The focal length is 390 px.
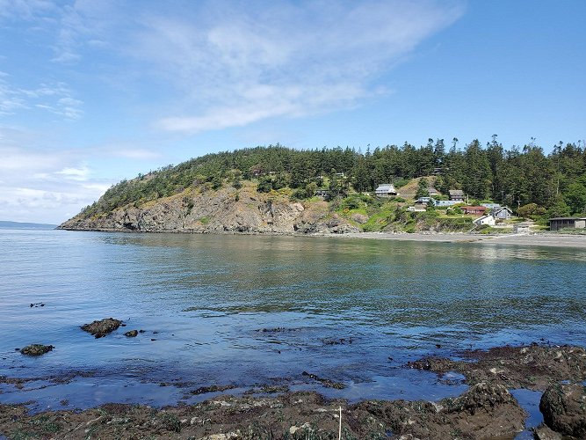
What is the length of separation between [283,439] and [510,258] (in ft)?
211

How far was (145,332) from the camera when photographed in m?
22.4

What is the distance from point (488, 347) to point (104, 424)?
1749cm

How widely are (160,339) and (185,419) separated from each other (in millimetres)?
10494

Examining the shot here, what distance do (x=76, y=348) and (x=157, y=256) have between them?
4805 cm

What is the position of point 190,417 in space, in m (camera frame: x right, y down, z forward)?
(-2.97, 5.72, 11.38)

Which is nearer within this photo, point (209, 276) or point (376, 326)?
point (376, 326)

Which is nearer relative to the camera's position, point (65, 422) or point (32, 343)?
point (65, 422)

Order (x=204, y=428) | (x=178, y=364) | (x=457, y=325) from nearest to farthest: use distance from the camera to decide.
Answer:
(x=204, y=428) → (x=178, y=364) → (x=457, y=325)

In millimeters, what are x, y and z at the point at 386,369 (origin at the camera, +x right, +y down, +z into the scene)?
(3878, 6218, 16380)

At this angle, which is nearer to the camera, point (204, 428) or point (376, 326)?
point (204, 428)

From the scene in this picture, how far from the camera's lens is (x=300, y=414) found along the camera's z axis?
455 inches

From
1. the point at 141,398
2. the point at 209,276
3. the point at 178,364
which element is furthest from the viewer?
the point at 209,276

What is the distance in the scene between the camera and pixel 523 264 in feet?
181

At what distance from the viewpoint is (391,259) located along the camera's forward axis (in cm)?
6254

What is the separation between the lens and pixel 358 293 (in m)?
34.1

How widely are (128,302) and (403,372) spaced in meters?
23.0

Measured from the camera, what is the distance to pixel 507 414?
1179cm

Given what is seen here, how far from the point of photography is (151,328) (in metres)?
23.2

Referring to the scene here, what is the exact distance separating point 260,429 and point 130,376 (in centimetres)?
758

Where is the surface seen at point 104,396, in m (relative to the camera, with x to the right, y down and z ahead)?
(-6.56, 6.16, 13.73)

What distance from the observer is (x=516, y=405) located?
12.3 metres

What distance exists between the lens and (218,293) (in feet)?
113
